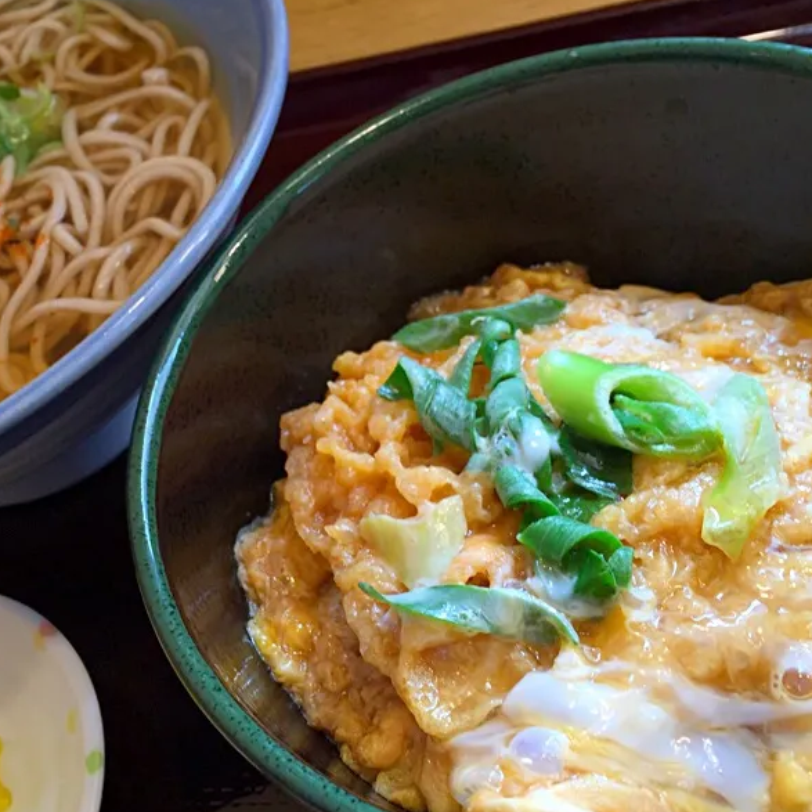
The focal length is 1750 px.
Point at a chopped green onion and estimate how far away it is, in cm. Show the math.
Pixel: (484, 610)
Endpoints: (360, 585), (578, 635)
Apparent span = sqrt((578 - 360)^2 + (635 - 585)^2) = 224 px
True span ≈ 3.4 cm
Depth = focal length * true span / apparent span = 1750 * 3.4 / 224 = 26.6 cm
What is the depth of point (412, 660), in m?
0.269
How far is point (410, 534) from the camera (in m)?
0.276
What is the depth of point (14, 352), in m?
0.371
